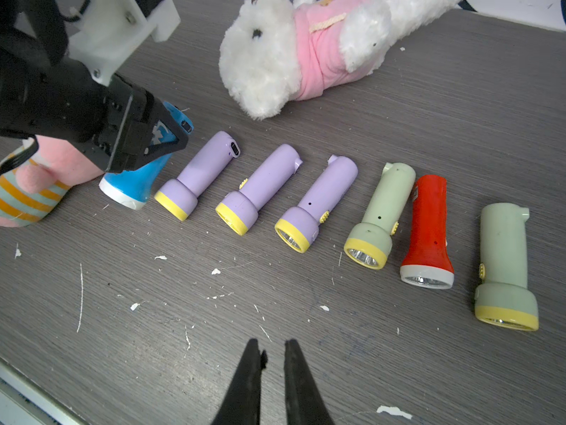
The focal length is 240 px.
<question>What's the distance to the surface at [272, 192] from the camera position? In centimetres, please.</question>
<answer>28.5 centimetres or so.</answer>
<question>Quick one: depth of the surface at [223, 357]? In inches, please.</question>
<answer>10.3 inches from the camera.</answer>
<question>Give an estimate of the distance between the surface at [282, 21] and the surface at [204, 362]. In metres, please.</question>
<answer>About 0.362 metres apart.</answer>
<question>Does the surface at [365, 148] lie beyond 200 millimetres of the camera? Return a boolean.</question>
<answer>true</answer>
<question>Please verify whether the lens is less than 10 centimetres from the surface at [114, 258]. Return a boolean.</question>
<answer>false</answer>
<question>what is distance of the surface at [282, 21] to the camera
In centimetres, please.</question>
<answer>It's about 26.3 centimetres away.</answer>
